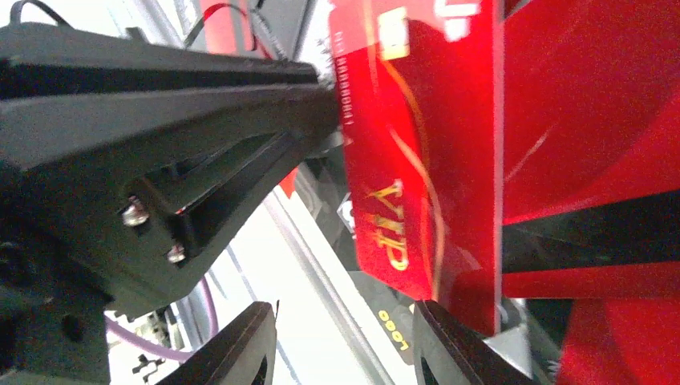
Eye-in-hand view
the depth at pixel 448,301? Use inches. 3.8 inches
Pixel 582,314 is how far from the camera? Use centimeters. 6.8 centimeters
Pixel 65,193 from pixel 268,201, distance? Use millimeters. 119 millimeters
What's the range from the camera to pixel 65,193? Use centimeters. 6.4 centimeters
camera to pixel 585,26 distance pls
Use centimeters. 5.4 centimeters
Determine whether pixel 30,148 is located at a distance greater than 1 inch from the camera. yes
